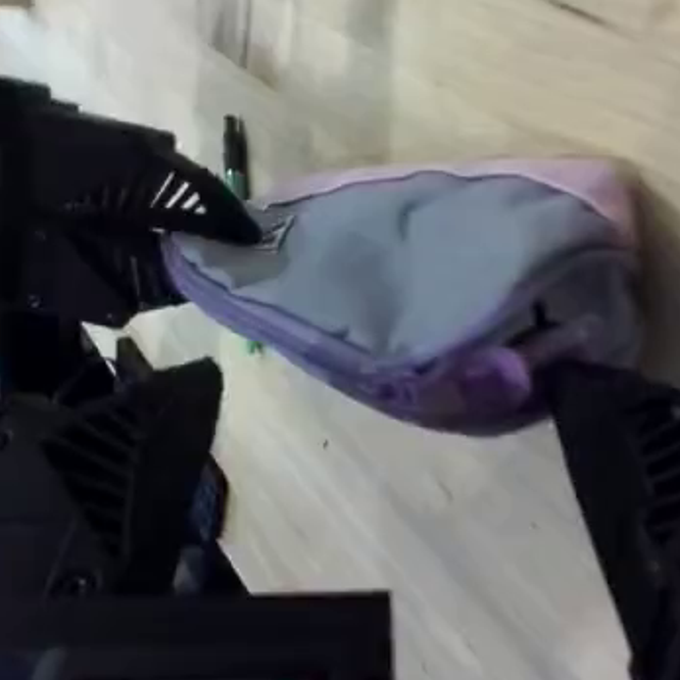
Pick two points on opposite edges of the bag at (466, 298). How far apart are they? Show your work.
True span ≈ 15.3 cm
Opposite edges: (208, 313), (629, 289)
Apparent span = √((629 - 208)² + (313 - 289)²) = 422 px
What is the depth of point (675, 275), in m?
0.229
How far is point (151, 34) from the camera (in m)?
0.500
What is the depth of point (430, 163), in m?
0.307
